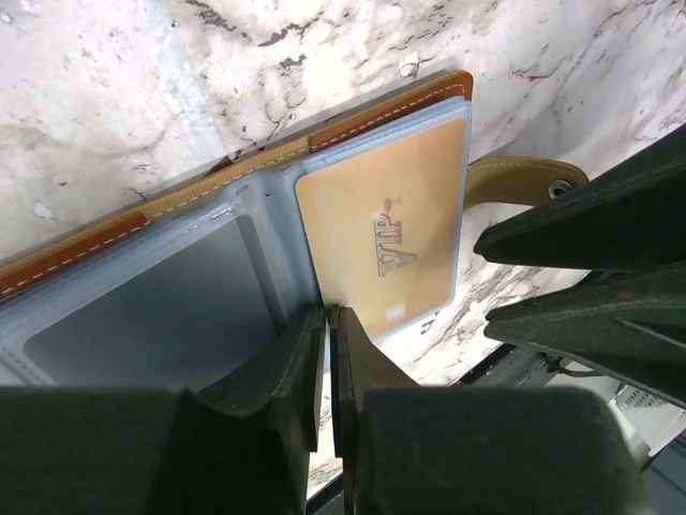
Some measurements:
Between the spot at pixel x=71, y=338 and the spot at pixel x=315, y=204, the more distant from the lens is the spot at pixel x=315, y=204.
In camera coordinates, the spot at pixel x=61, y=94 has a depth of 77mm.
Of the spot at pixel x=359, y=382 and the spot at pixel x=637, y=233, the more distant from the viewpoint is the spot at pixel x=637, y=233.
